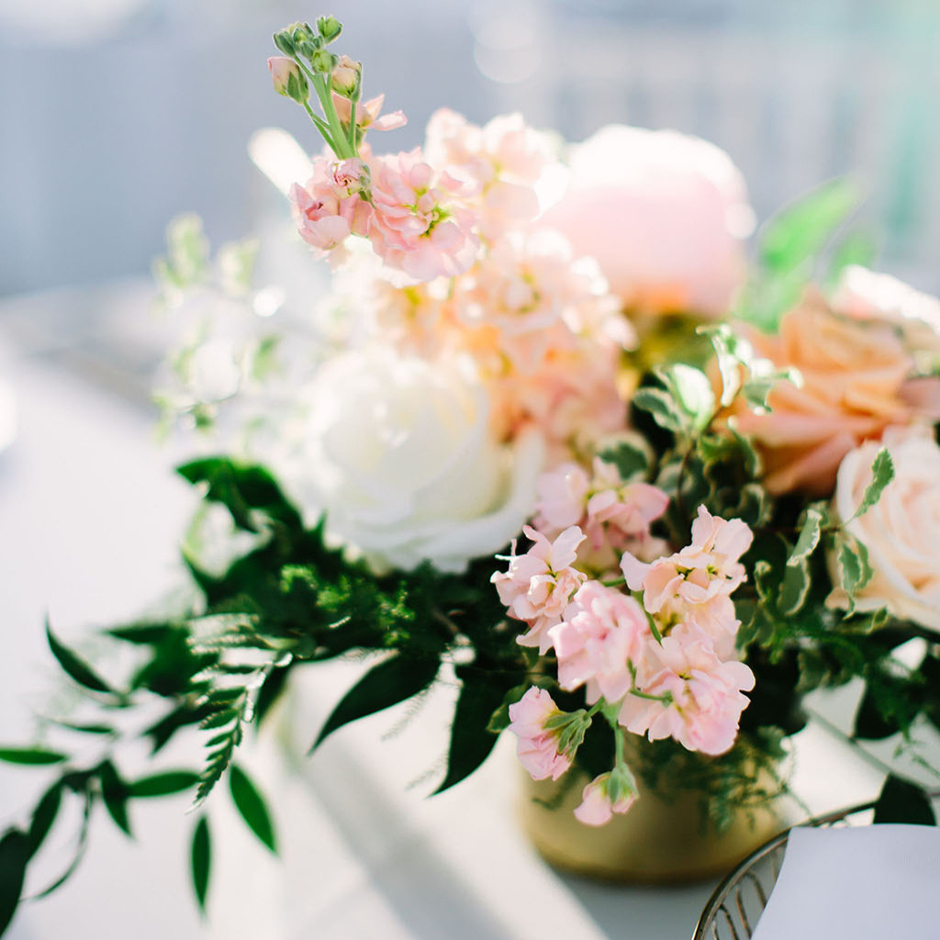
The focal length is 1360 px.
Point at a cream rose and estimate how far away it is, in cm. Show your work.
Pixel: (411, 463)
Edge pixels: (311, 398), (520, 529)
Size in pixels = √((520 − 311)² + (529 − 398)²) = 247 px
Real size ≈ 9.5 cm
Distance = focal length × real size / size in pixels = 1360 × 9.5 / 247 = 52.3 cm
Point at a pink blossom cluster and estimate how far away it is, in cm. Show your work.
Pixel: (633, 627)
Edge pixels: (565, 466), (701, 751)
Size in pixels = √((701 − 565)² + (751 − 466)²) = 316 px
Real size ≈ 9.8 cm
Distance = focal length × real size / size in pixels = 1360 × 9.8 / 316 = 42.2 cm
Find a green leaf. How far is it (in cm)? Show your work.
Pixel: (382, 690)
Edge pixels: (310, 748), (436, 657)
Size in pixels = √((436 − 310)² + (748 − 657)²) = 155 px
Real size ≈ 5.7 cm
Distance = focal length × real size / size in pixels = 1360 × 5.7 / 155 = 50.0 cm
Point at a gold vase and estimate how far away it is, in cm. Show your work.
Pixel: (641, 834)
Edge pixels: (522, 825), (780, 831)
Size in pixels = √((780 − 522)² + (831 − 825)²) = 258 px
Real size ≈ 10.3 cm
Distance = focal length × real size / size in pixels = 1360 × 10.3 / 258 = 54.3 cm
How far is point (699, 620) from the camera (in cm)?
42.7
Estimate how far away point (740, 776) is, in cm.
51.4
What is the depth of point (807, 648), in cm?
50.7
